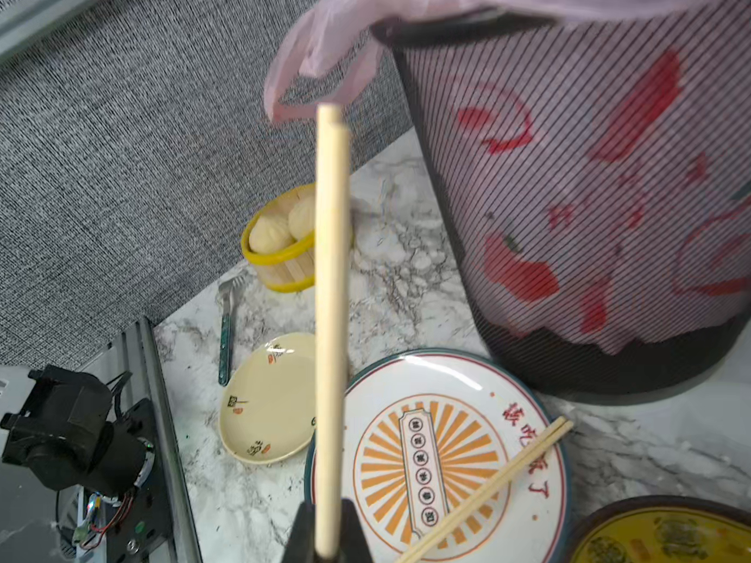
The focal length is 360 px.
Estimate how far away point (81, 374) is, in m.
0.380
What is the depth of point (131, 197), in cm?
60.1
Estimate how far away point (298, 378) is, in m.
0.420
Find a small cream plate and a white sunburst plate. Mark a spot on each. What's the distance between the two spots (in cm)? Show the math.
Small cream plate: at (266, 422), depth ≈ 40.2 cm
White sunburst plate: at (440, 415), depth ≈ 32.2 cm
Difference in the image plane ≈ 16.9 cm
Depth difference = 40.2 − 32.2 = 8.0 cm
Straight-line distance = √(difference in the image plane² + depth difference²) = √(16.9² + 8.0²) = 18.7 cm
